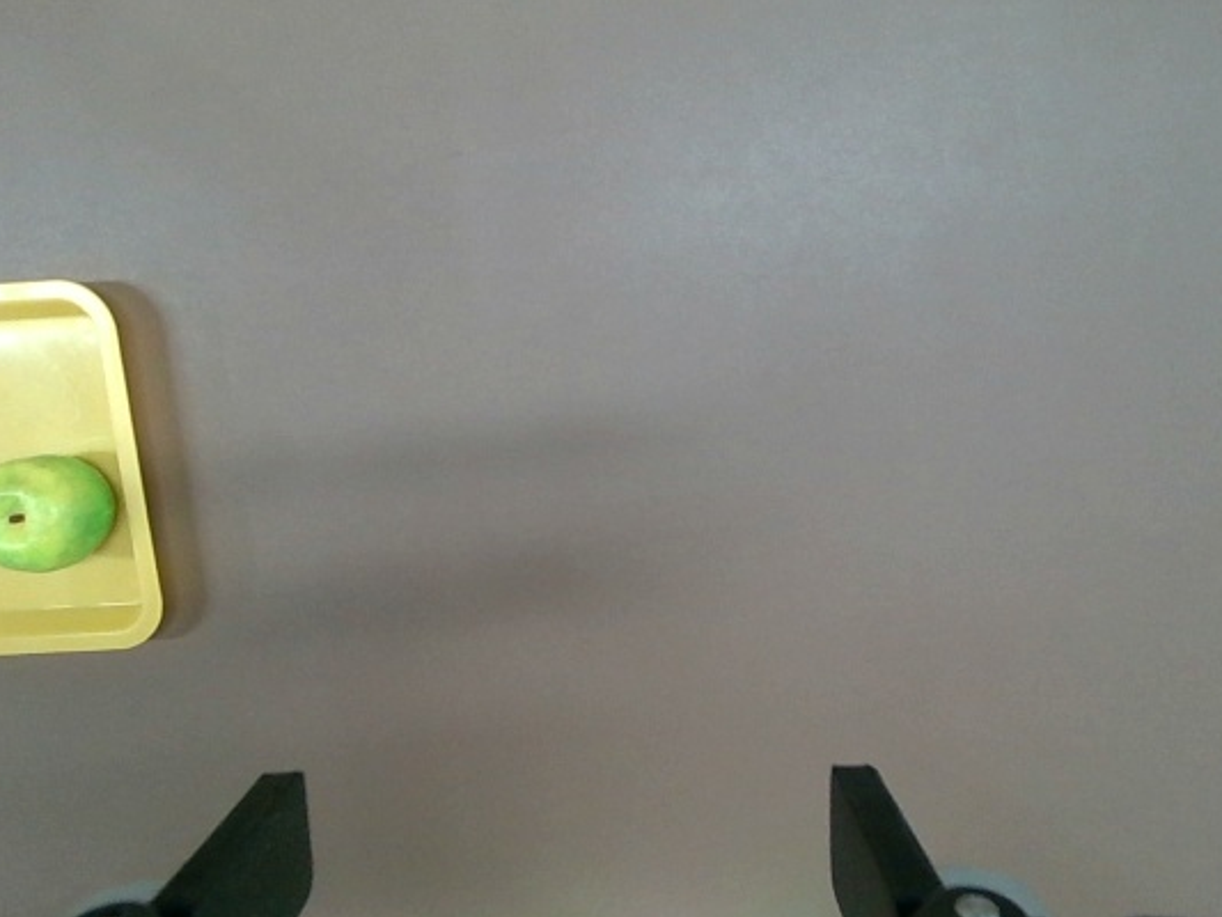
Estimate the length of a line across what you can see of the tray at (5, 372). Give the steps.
Physical size ≈ 26.5 cm
Edge pixels: (7, 286), (27, 652)
Size in pixels = √((27 − 7)² + (652 − 286)²) = 367 px
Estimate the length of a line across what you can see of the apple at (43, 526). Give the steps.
Physical size ≈ 7.8 cm
Edge pixels: (43, 457), (43, 571)
Size in pixels = 571 − 457 = 114 px
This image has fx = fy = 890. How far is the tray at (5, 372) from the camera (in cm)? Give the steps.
Distance from the camera = focal length × physical size ÷ size in pixels = 890 × 26.5 ÷ 367 = 64.3 cm
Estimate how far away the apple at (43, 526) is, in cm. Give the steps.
Distance from the camera = focal length × physical size ÷ size in pixels = 890 × 7.8 ÷ 114 = 60.9 cm
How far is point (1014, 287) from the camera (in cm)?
59.7
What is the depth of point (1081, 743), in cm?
65.8
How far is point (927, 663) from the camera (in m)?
0.650
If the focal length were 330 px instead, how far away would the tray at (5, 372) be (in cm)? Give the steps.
Distance from the camera = focal length × physical size ÷ size in pixels = 330 × 26.5 ÷ 367 = 23.8 cm
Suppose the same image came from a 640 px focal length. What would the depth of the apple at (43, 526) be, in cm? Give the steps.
Distance from the camera = focal length × physical size ÷ size in pixels = 640 × 7.8 ÷ 114 = 43.8 cm
